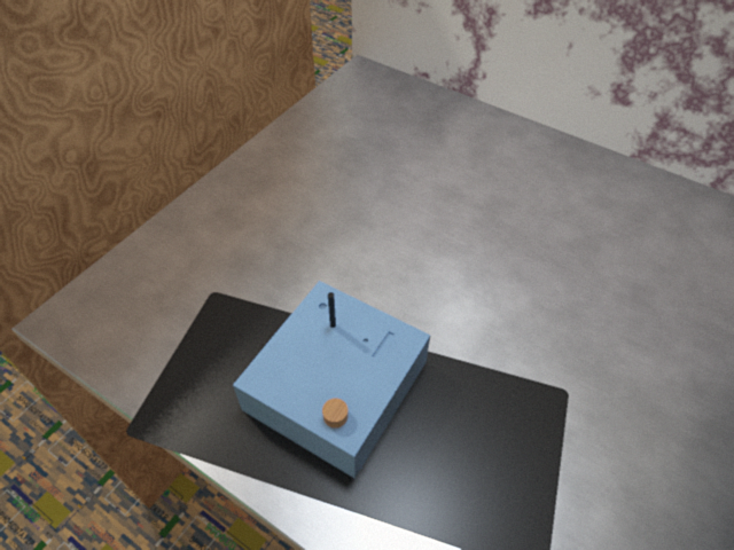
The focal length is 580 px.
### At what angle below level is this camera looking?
About 51°

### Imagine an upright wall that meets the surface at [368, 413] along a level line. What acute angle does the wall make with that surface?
About 90°

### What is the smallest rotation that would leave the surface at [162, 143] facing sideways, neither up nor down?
About 0°

